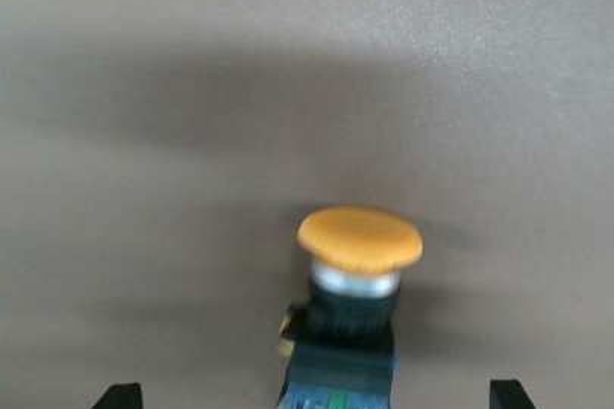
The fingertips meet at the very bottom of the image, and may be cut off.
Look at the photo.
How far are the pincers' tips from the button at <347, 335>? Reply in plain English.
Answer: Straight-line range from the fingertips to the button at <347, 335>: 3.0 cm.
